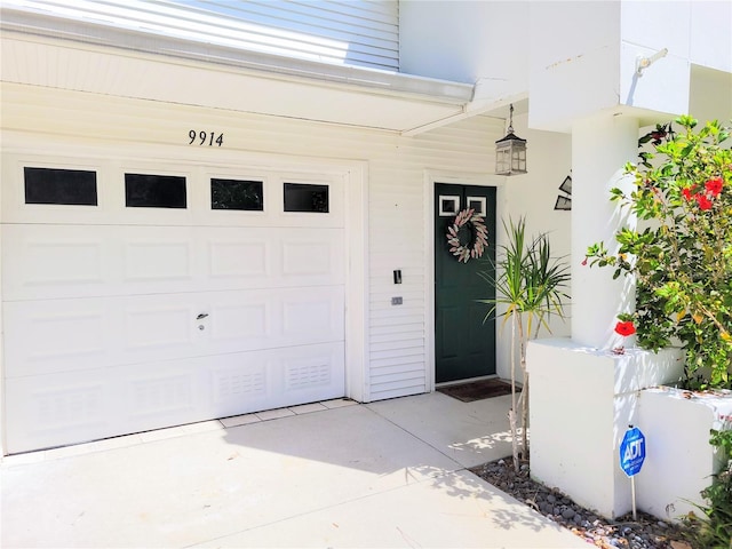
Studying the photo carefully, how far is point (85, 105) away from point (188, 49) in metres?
1.19

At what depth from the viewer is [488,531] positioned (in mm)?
2758

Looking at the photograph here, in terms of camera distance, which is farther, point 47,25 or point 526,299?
point 526,299

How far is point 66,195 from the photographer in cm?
384

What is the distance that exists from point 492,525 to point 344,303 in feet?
8.80

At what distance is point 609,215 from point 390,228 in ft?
7.57

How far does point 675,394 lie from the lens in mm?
2855

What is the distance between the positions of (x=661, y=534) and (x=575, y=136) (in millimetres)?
2334

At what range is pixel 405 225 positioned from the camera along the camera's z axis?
16.8ft

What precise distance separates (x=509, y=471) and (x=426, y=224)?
8.51 ft

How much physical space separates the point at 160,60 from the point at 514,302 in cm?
269

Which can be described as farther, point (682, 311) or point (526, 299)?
point (526, 299)

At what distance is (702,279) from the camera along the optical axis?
2.93 meters

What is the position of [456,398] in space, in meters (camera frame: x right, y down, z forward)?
(0.92, 1.25, 5.10)

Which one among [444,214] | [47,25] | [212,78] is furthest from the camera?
[444,214]

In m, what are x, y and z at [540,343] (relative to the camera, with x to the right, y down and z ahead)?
(1.12, 0.45, 3.25)

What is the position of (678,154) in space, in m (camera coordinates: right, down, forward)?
(1.72, -0.66, 2.78)

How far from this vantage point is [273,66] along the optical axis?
3283 mm

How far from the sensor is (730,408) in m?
2.65

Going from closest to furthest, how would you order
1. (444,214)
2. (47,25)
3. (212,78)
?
(47,25)
(212,78)
(444,214)

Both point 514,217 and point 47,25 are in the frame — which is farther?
point 514,217

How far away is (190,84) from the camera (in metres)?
3.46

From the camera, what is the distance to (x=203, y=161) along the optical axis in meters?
4.29
